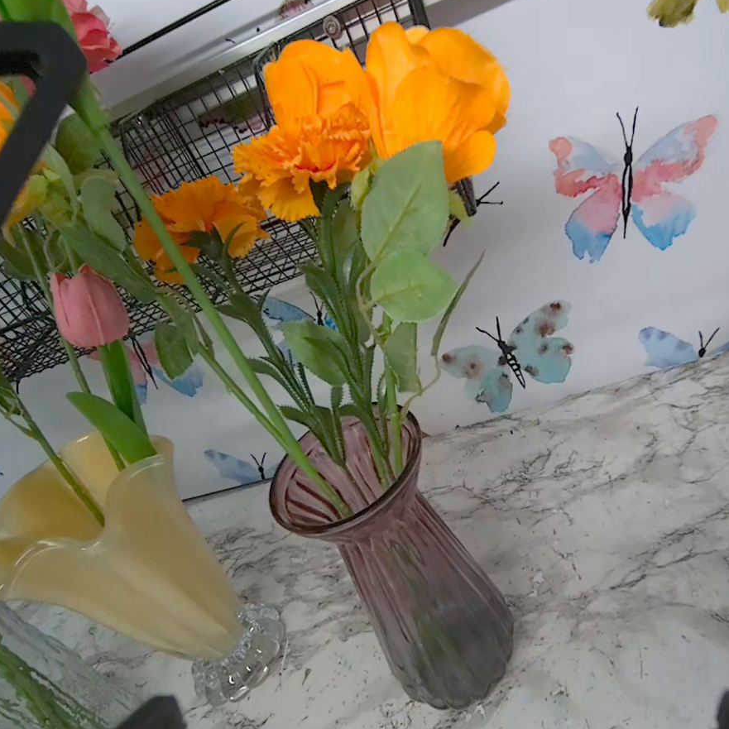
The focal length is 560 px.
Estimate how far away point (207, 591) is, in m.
0.445
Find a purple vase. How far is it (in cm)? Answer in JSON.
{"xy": [431, 599], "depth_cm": 36.8}
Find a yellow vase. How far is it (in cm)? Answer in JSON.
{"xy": [133, 572], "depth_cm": 37.9}
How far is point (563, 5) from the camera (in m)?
0.451
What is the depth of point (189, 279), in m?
0.292
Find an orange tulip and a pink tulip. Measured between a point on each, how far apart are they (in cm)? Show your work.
Orange tulip: pixel (443, 89), depth ~ 24.0 cm
Pink tulip: pixel (89, 309), depth ~ 32.5 cm
Gap in the image plane ~ 21.9 cm
Depth gap = 32.5 - 24.0 = 8.5 cm
Straight-line distance = sqrt(gap in the image plane**2 + depth gap**2) = sqrt(21.9**2 + 8.5**2) = 23.5 cm
